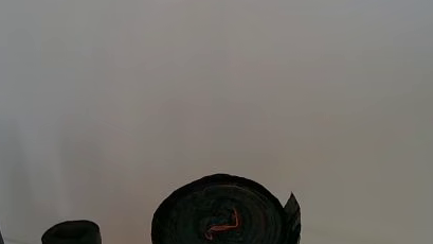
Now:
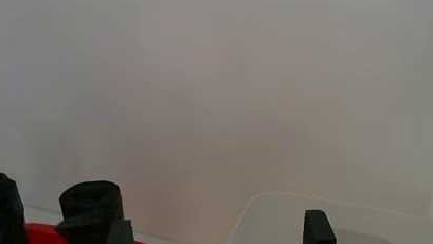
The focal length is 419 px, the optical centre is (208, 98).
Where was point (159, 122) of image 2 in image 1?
[137, 160]
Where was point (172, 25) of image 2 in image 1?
[151, 71]
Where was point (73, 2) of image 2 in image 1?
[58, 46]
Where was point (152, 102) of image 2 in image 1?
[131, 141]
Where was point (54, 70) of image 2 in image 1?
[37, 109]
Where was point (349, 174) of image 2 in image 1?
[314, 212]
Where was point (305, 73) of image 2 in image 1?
[273, 118]
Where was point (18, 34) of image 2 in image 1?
[3, 74]
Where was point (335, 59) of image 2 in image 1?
[300, 107]
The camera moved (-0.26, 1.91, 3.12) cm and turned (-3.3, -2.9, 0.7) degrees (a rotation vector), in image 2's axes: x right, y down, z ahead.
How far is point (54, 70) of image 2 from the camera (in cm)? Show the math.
Match in image 1: (37, 109)
Lens distortion: small
Without the rotation = (37, 109) rotated by (3.3, 2.9, -0.7) degrees = (61, 87)
Parallax in y = 87 − 70 = 17 px
Pixels from centre = 87 − 98 = -11 px
Depth = (focal length × move down − pixels from centre × move ahead) / parallax = (419 × 1.91 − (-11) × 3.12) / 17 = (800.29 − (-34.32)) / 17 = 834.61 / 17 = 49.1 cm
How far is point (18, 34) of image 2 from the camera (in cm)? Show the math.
Match in image 1: (3, 74)
Lens distortion: small
Without the rotation = (3, 74) rotated by (3.3, 2.9, -0.7) degrees = (27, 53)
Parallax in y = 53 − 34 = 19 px
Pixels from centre = 53 − 98 = -45 px
Depth = (focal length × move down − pixels from centre × move ahead) / parallax = (419 × 1.91 − (-45) × 3.12) / 19 = (800.29 − (-140.4)) / 19 = 940.69 / 19 = 49.5 cm
